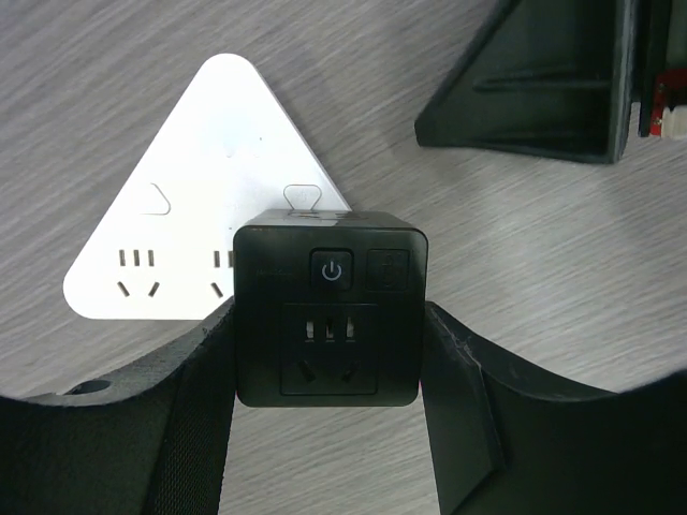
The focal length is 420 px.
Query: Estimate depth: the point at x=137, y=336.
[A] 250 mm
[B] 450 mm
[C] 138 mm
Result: A
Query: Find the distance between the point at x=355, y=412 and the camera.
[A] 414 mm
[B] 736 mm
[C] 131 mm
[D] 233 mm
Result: D
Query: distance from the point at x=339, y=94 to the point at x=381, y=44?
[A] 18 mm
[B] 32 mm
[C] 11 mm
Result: B
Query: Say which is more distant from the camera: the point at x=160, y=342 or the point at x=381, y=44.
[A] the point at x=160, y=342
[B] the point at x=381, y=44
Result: A
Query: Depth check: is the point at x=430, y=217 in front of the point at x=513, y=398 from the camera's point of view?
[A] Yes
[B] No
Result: B
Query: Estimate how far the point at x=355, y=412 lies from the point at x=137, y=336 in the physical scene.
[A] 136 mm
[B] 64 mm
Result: A
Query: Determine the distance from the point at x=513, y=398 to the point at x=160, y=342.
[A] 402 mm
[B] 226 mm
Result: B
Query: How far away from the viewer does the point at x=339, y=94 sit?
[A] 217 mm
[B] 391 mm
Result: A
